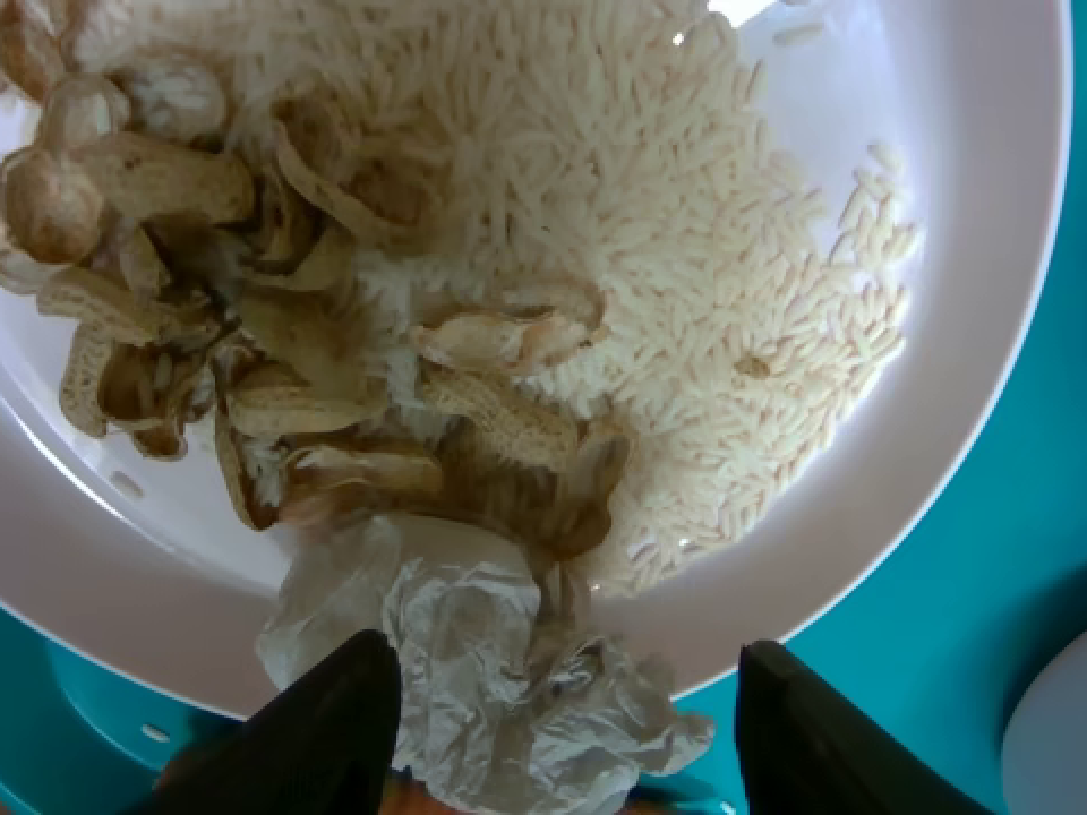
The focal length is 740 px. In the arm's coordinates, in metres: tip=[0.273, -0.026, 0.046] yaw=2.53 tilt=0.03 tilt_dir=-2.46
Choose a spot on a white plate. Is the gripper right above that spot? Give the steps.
White plate: at (139, 576)
Where the gripper would land: (564, 501)
Gap right in the picture ≈ -0.080 m
Gap up in the picture ≈ -0.016 m
Picture right, in the arm's axes = (cos(yaw), sin(yaw)) = (cos(2.53), sin(2.53)) = (-0.819, 0.574)
Picture up, in the arm's axes = (-sin(yaw), cos(yaw)) = (-0.574, -0.819)
Move = gap right × picture right + gap up × picture up = -0.080 × (-0.819, 0.574) + (-0.016) × (-0.574, -0.819) = (0.075, -0.033) m
Target = tip + move = (0.273, -0.026) + (0.075, -0.033) = (0.348, -0.059) m
Distance to move = √(0.075² + (-0.033)²) = 0.082 m
Lined up (within 0.02 m)? 0.082 ≥ 0.02, so no
